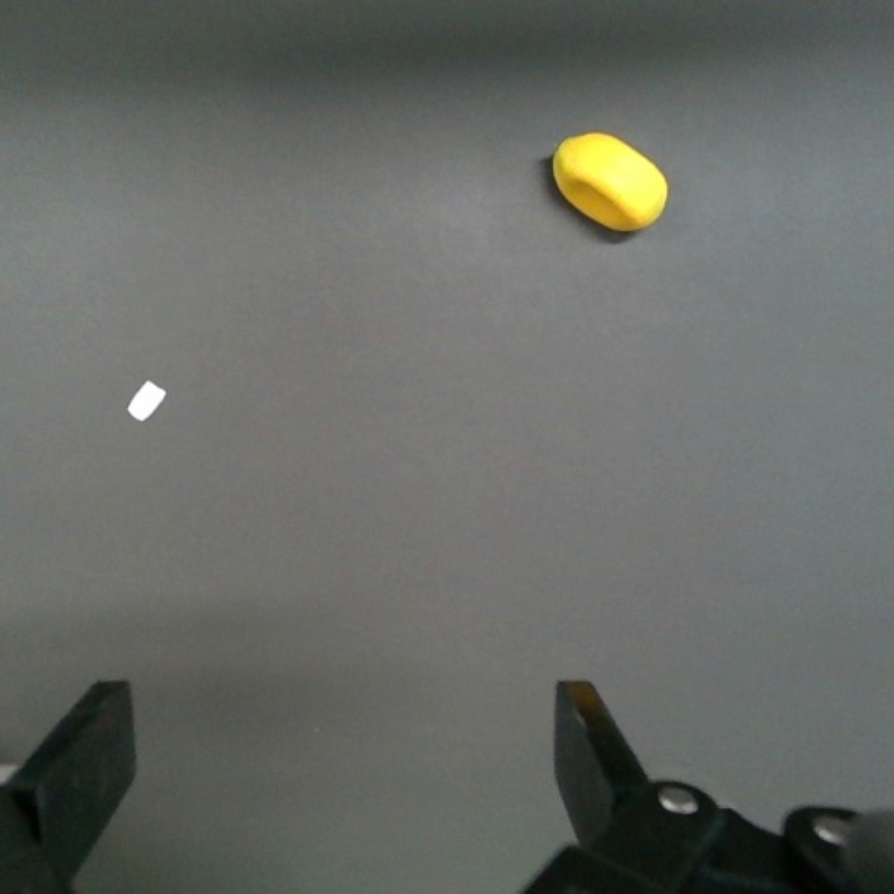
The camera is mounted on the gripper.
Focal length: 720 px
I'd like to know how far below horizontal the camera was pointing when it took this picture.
Roughly 83 deg.
